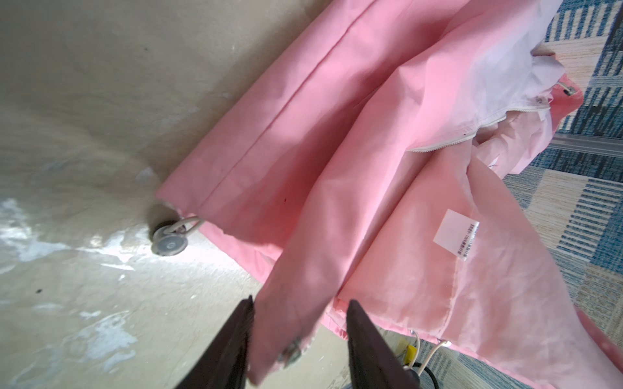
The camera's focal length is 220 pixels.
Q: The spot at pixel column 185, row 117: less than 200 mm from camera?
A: Yes
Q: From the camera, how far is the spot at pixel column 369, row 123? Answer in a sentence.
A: The spot at pixel column 369, row 123 sits about 130 mm away.
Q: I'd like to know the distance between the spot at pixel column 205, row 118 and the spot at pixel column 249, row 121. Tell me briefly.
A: About 24 mm, straight-line.
